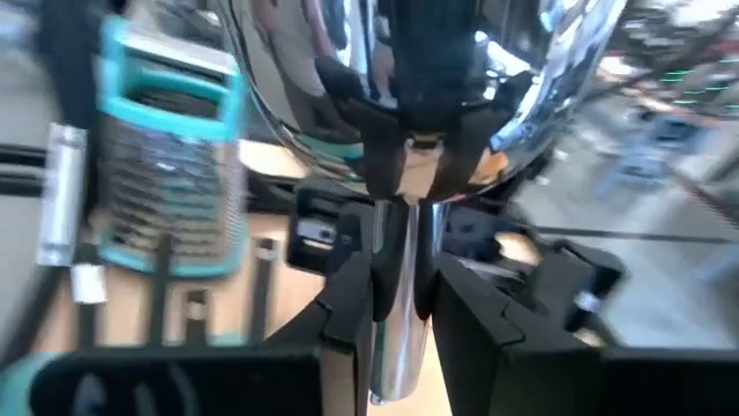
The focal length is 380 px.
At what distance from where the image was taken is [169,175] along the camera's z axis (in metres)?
0.36

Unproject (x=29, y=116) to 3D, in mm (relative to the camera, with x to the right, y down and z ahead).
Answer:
(-495, -133, 543)

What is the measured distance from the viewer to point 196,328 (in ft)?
1.06

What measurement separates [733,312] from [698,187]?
1291 mm

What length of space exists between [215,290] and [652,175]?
381.1 centimetres

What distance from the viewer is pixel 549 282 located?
0.20m

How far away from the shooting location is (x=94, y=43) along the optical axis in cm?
37.0

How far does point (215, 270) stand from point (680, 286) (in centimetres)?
308.1

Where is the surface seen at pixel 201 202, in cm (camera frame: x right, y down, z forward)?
(-17.2, -0.5, 38.6)

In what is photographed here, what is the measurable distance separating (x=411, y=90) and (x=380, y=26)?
0.45 inches

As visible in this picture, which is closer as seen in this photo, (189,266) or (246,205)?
(189,266)

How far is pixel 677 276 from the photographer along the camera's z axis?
2.55 metres

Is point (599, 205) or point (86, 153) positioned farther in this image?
point (599, 205)

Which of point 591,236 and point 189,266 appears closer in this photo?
point 189,266

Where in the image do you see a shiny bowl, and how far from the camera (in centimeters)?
(427, 80), 6.2 centimeters

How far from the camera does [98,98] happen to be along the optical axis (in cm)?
40.3

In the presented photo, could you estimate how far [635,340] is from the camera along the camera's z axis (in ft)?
6.30

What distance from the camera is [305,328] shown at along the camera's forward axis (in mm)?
63
